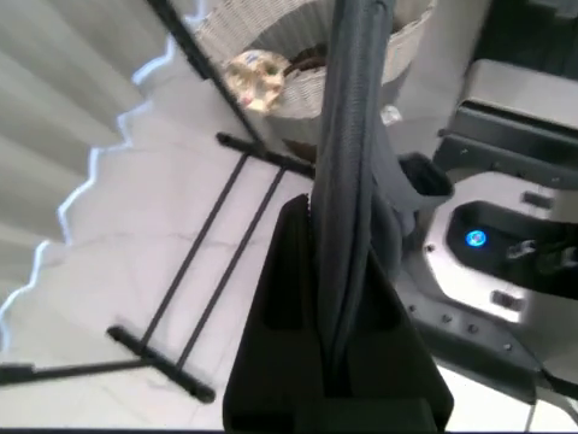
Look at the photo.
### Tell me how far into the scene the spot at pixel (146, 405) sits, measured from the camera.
Roughly 44.4 in from the viewpoint.

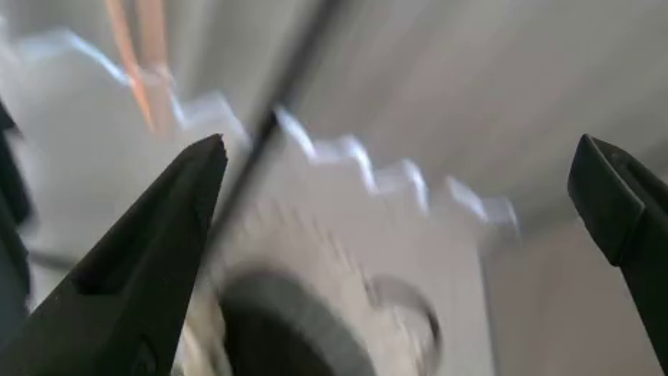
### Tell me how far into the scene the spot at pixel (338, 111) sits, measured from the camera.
Roughly 50.0 in from the viewpoint.

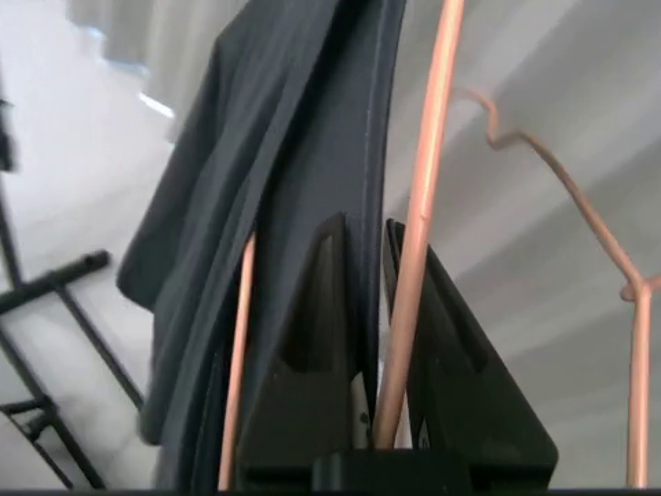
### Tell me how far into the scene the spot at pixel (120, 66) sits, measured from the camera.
Roughly 55.6 in from the viewpoint.

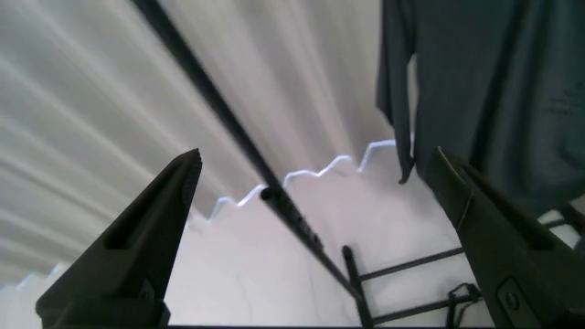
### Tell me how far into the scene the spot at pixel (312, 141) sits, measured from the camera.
Roughly 49.9 in from the viewpoint.

